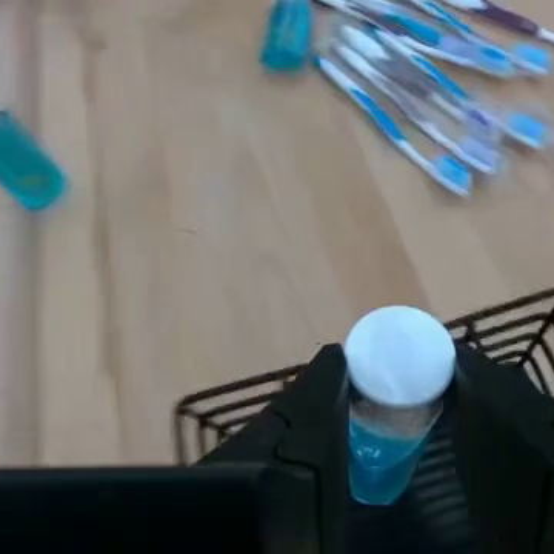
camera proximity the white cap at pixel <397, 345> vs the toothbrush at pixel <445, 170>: white cap
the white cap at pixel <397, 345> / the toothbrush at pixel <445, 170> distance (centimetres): 24.9
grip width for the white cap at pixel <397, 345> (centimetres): 2.1
